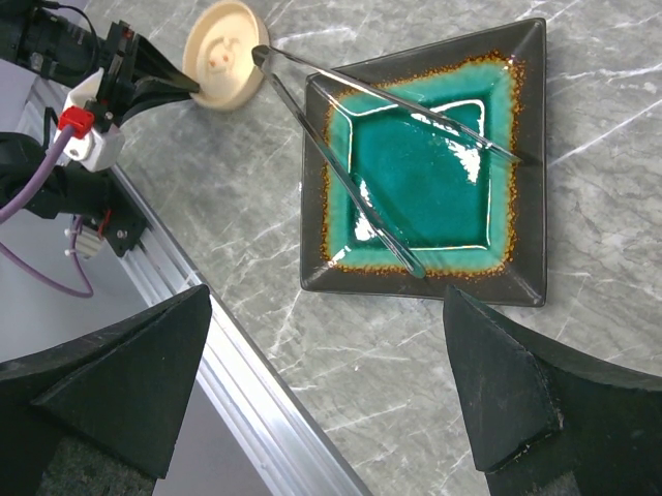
How far past the fingertips, in the pointing direction, is the metal rail at pixel (x=259, y=413)? In inches, please.
=> 2.2
My fingers vs the green square dish at pixel (x=414, y=288): how far apart, left to right? In inches, please.
=> 2.6 right
